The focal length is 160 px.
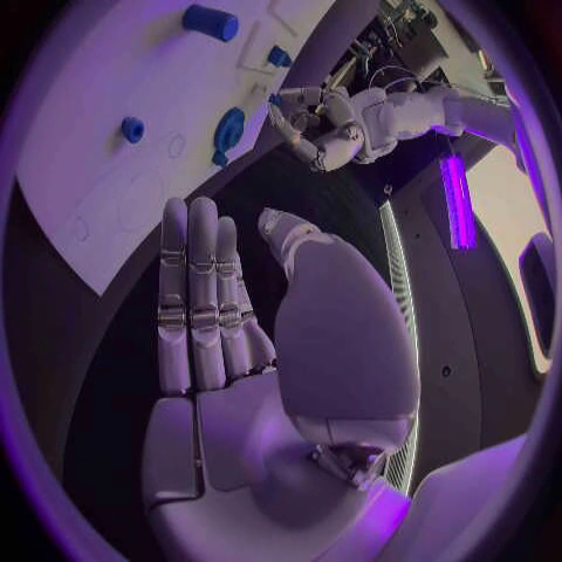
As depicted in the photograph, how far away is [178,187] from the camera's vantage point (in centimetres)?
18.4

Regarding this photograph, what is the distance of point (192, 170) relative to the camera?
18.8 centimetres

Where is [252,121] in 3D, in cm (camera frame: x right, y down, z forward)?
(-4.7, -25.0, 24.8)

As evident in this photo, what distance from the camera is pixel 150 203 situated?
145 millimetres

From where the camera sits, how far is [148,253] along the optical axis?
0.212 meters

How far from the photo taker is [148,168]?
0.362 feet

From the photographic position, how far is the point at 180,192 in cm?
19.5

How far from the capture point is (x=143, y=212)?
142 millimetres

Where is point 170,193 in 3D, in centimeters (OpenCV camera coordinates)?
(-14.4, -9.4, 17.3)

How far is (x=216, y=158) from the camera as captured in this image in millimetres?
213

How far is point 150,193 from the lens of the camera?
0.136m

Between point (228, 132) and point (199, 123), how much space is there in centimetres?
6.0

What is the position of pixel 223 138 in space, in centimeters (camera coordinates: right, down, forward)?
(-7.8, -16.5, 18.7)
